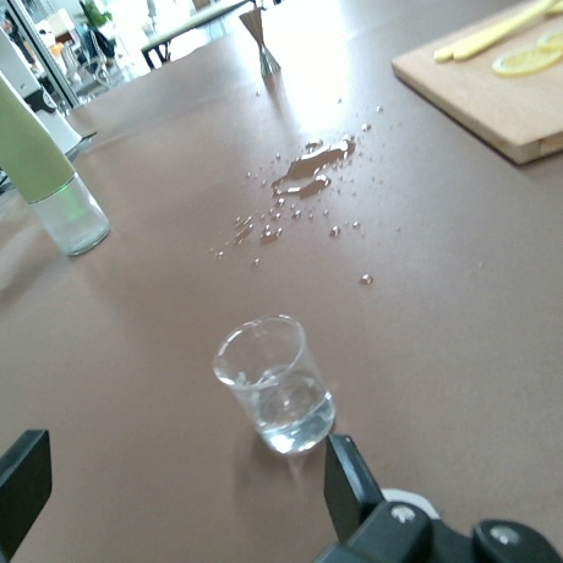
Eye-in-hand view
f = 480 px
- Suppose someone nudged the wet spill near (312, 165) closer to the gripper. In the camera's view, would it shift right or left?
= left
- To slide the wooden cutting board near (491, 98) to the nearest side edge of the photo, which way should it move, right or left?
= right
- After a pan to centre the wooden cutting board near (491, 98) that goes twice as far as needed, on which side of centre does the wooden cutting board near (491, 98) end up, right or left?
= left
